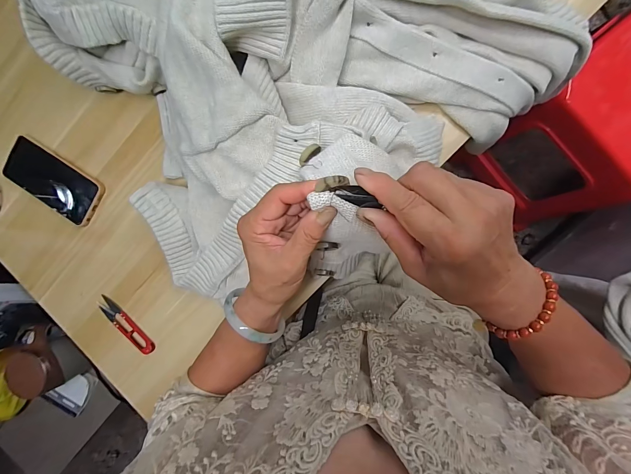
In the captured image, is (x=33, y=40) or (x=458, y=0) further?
(x=33, y=40)

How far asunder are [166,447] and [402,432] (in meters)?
0.19

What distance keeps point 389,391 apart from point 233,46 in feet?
1.26

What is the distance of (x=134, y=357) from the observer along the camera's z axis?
1.571ft

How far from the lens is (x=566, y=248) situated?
820 millimetres

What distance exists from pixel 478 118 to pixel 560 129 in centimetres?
40.8

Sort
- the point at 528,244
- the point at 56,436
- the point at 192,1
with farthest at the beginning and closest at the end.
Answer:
1. the point at 528,244
2. the point at 56,436
3. the point at 192,1

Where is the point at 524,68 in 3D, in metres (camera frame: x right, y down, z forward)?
(0.261, -0.211, 0.379)

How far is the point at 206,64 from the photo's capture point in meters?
0.30

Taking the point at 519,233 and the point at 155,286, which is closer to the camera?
the point at 155,286

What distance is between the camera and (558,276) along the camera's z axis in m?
0.57

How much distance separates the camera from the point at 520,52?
0.37m

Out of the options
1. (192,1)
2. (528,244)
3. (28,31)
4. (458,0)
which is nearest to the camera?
(192,1)

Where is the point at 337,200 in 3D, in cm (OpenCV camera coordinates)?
(1.6, -2.8, 23.0)

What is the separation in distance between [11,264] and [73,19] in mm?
400

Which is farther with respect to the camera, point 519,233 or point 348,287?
point 519,233

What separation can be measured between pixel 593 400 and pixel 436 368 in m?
0.12

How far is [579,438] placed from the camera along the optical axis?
0.727 feet

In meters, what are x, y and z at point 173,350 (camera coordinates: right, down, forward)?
(-0.223, 0.178, 0.479)

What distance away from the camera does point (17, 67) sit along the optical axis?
494 millimetres

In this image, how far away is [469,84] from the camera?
36.8 cm

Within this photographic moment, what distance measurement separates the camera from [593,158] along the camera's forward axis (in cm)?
62.2

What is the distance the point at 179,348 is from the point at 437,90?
1.713 ft
